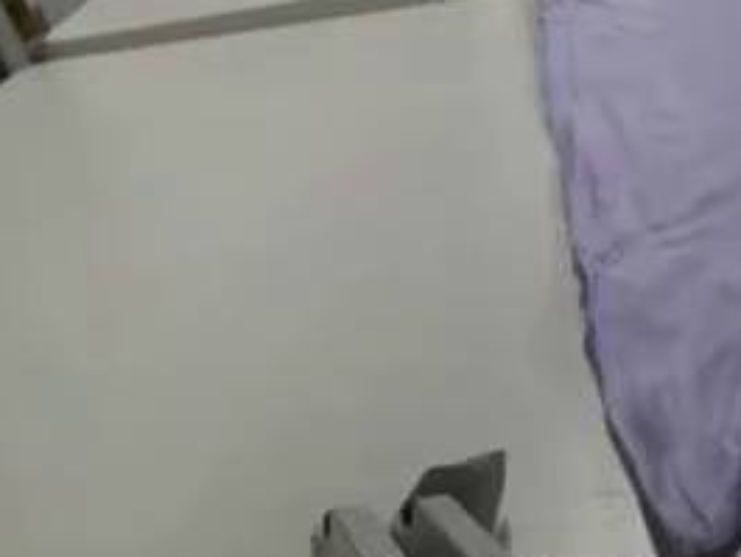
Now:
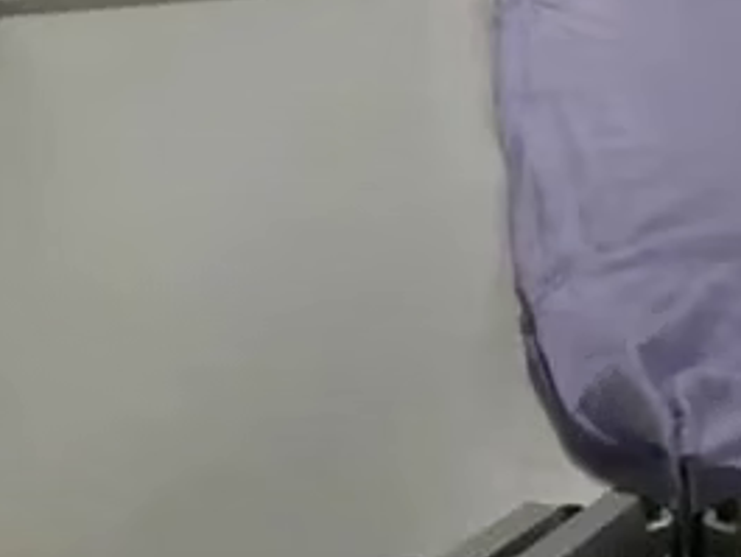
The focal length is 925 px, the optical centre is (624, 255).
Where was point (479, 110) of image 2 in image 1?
[531, 124]
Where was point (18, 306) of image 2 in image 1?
[82, 344]
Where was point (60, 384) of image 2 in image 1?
[125, 423]
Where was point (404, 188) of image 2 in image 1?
[459, 207]
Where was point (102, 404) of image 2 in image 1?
[167, 441]
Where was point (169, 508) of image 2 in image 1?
[237, 547]
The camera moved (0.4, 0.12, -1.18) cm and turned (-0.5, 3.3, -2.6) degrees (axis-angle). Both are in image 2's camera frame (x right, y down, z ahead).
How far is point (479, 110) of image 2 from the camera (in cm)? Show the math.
In image 1: (531, 124)
Lens distortion: small
With the camera's turn undone = (531, 124) rotated by (0.5, -3.3, 2.6) degrees = (483, 109)
Shift in x = 483 - 479 = 4 px, too small to triangulate
Estimated depth ≈ 43.4 cm
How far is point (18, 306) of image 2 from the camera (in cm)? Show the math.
In image 1: (82, 344)
Lens distortion: too large to triangulate
Estimated depth ≈ 32.0 cm
